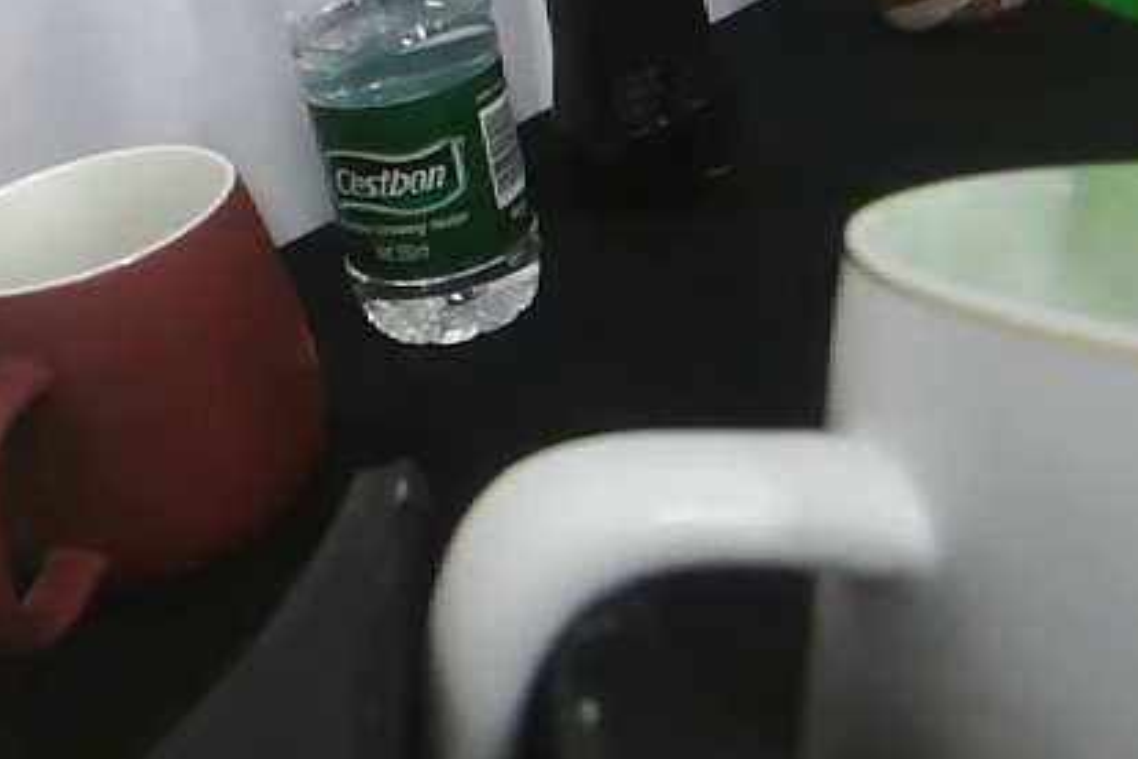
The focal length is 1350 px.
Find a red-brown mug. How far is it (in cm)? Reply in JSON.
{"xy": [119, 342], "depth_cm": 16.3}
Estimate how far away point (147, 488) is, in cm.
16.8
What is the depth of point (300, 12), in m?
0.207
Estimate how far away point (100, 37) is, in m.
0.238
